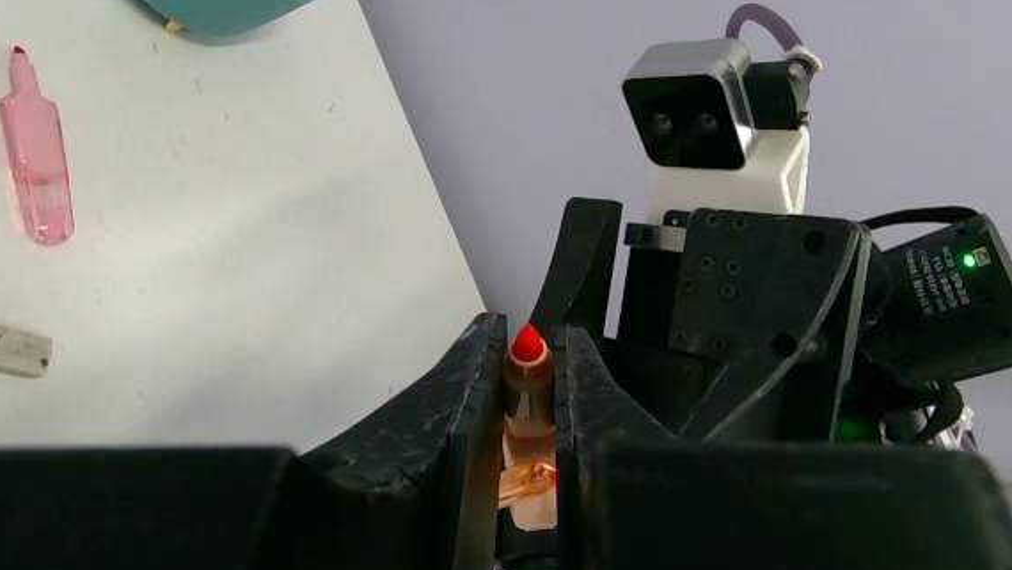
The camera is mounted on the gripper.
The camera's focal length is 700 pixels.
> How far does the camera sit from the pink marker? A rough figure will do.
approximately 38 centimetres
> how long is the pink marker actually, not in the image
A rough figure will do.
approximately 12 centimetres
